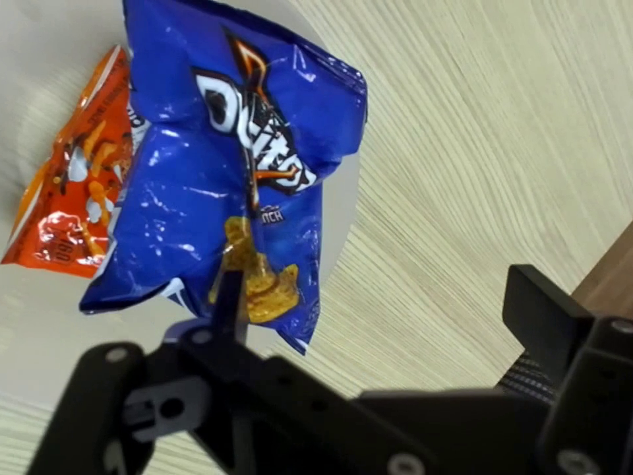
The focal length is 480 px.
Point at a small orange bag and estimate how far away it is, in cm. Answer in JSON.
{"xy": [71, 204], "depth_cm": 23.0}
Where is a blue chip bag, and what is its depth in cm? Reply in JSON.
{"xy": [177, 197], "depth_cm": 18.9}
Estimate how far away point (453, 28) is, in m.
0.341
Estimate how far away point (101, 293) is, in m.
0.182
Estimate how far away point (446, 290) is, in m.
0.451
